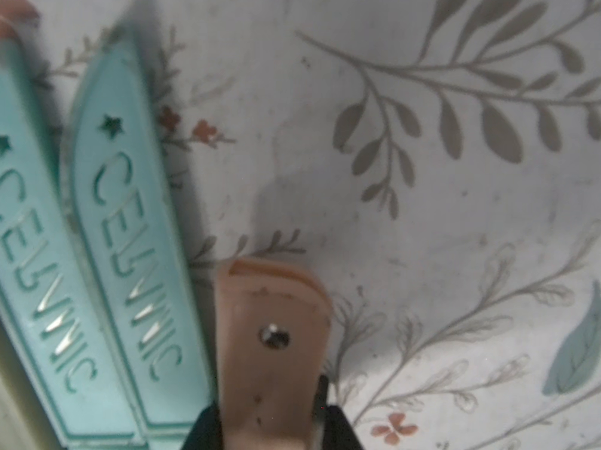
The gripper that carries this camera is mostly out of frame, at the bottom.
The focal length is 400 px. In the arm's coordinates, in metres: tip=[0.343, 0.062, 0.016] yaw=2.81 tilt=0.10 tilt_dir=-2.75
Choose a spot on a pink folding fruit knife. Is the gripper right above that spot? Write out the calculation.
Pink folding fruit knife: at (272, 333)
Spot straight below the gripper: (277, 429)
Offset right in the image: about -0.002 m
Offset up in the image: about 0.031 m
Image right, in the arm's axes = (cos(yaw), sin(yaw)) = (cos(2.81), sin(2.81)) = (-0.946, 0.326)
Image up, in the arm's axes = (-sin(yaw), cos(yaw)) = (-0.326, -0.946)
Move = offset right * image right + offset up * image up = -0.002 * (-0.946, 0.326) + 0.031 * (-0.326, -0.946) = (-0.008, -0.030) m
New position = tip + move = (0.343, 0.062) + (-0.008, -0.030) = (0.335, 0.032) m
Distance to move = sqrt((-0.008)^2 + (-0.030)^2) = 0.031 m
Lined up (within 0.02 m)? 0.031 >= 0.02, so no
